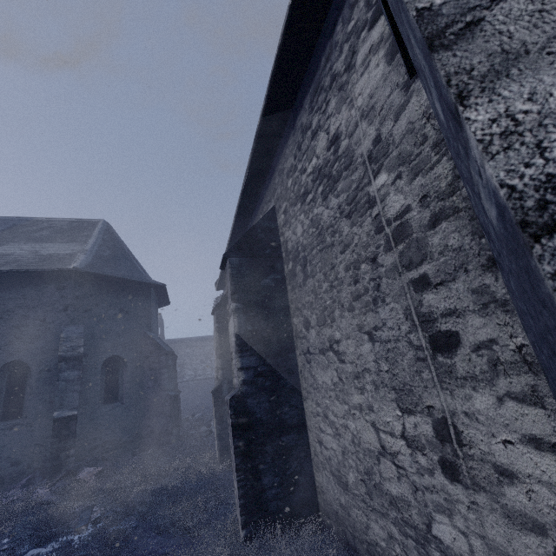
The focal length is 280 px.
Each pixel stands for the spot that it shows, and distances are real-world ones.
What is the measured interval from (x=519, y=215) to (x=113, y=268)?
14390 millimetres

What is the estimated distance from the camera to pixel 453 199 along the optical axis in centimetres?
202

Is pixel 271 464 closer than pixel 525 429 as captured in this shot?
No

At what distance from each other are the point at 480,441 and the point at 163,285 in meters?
13.6

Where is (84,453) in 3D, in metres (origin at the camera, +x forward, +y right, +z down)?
(9.68, -6.73, 6.10)

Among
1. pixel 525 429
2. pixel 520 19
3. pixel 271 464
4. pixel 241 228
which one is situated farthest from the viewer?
pixel 241 228

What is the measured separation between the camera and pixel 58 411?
28.3 feet

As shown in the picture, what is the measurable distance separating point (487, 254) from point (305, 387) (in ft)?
11.9

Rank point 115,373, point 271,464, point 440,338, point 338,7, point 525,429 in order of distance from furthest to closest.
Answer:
point 115,373 > point 271,464 > point 338,7 > point 440,338 > point 525,429

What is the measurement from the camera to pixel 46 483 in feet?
25.9

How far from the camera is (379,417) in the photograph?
9.46ft

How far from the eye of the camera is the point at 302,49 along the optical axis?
395cm

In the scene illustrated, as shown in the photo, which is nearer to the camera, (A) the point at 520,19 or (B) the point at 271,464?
(A) the point at 520,19

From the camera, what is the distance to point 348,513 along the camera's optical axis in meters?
3.50

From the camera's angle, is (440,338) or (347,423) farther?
(347,423)

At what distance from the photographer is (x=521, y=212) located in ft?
1.63

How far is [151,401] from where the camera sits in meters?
11.7

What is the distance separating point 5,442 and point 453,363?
42.1 feet

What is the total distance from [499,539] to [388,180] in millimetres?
2767

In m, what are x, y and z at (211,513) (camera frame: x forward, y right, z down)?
(5.45, -1.30, 4.62)

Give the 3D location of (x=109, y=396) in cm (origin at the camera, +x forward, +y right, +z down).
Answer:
(1091, -659, 465)

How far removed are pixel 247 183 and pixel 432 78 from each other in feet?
19.7

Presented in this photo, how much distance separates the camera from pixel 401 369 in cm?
256
